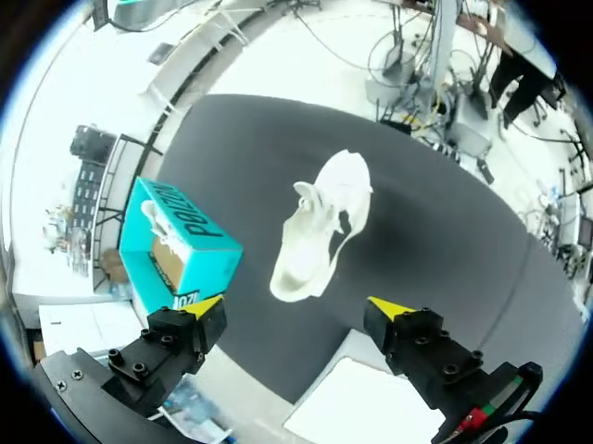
<question>Of the point at (x=161, y=102) and the point at (x=312, y=69), which lies nearer to the camera?
(A) the point at (x=161, y=102)
(B) the point at (x=312, y=69)</question>
<answer>B</answer>
<question>Of the point at (x=239, y=112) and the point at (x=156, y=171), which lies nearer to the camera?
(A) the point at (x=156, y=171)
(B) the point at (x=239, y=112)</question>
<answer>B</answer>
<question>Of the point at (x=138, y=215) and the point at (x=411, y=188), which lies nearer to the camera?
(A) the point at (x=411, y=188)
(B) the point at (x=138, y=215)</question>
<answer>A</answer>
<question>In this picture, how far from the camera is the point at (x=416, y=125)?
(A) 86.6 centimeters
(B) 55.8 centimeters</question>
<answer>A</answer>
